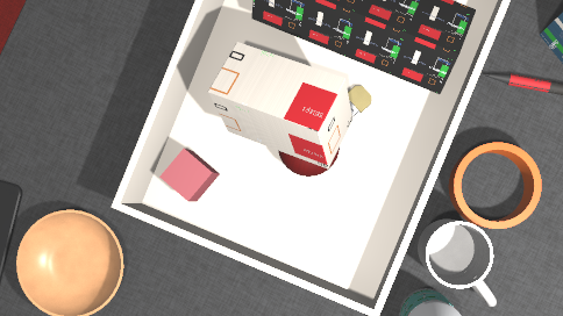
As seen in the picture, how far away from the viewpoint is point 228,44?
32.61 inches

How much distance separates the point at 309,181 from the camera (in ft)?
2.65

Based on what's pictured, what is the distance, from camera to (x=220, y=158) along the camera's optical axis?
82.1 centimetres

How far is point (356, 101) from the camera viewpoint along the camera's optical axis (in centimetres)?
80.0

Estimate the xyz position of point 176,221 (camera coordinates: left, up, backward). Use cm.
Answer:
(11.5, -7.0, -79.2)

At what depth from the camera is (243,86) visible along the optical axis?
68.9cm

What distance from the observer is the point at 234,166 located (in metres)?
0.82

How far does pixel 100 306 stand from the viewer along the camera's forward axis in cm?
79.7

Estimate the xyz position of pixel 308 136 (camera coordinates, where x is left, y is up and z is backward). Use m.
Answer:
(-0.026, 0.020, -0.673)

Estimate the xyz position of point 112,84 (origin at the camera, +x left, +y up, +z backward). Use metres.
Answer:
(0.193, 0.084, -0.844)

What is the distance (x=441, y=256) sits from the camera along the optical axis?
784 mm

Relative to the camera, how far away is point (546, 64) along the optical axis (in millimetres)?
788

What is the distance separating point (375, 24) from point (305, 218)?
0.23m
